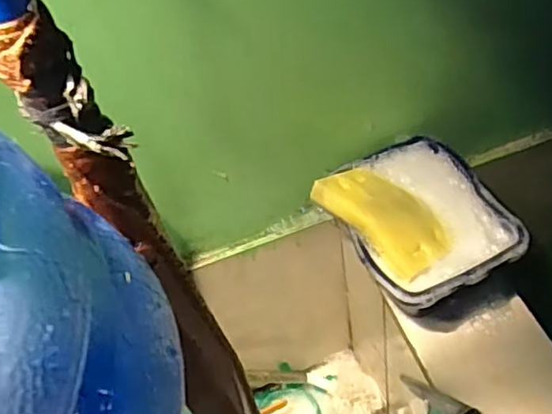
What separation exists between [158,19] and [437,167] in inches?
14.18

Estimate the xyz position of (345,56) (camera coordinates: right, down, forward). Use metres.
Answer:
(0.076, -0.163, 0.666)

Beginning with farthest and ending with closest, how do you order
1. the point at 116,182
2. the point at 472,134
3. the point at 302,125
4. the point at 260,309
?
the point at 260,309
the point at 472,134
the point at 302,125
the point at 116,182

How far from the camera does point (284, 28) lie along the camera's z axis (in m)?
0.63

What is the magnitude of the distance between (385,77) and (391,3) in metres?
0.09

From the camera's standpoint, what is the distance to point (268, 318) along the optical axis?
3.541 feet

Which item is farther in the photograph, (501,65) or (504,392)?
(501,65)

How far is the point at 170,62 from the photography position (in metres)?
0.59

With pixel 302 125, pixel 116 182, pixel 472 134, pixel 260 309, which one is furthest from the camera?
pixel 260 309

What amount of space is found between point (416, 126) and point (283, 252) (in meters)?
0.37

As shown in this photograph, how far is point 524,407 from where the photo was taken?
60.7 cm

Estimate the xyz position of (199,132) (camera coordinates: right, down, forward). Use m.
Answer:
(-0.081, -0.079, 0.659)

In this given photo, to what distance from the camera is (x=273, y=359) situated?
3.537ft

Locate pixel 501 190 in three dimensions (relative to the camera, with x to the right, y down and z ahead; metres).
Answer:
(0.362, -0.026, 0.977)

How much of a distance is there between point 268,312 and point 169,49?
605 millimetres

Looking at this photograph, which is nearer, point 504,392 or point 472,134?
point 504,392

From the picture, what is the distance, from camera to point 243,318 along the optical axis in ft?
3.57

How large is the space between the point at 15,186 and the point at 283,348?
0.89 meters

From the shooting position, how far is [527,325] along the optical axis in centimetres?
65.9

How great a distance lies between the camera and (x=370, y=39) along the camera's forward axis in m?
0.66

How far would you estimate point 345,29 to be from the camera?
64.7cm

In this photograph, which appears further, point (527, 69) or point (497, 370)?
point (527, 69)

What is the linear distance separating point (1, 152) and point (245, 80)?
0.43m
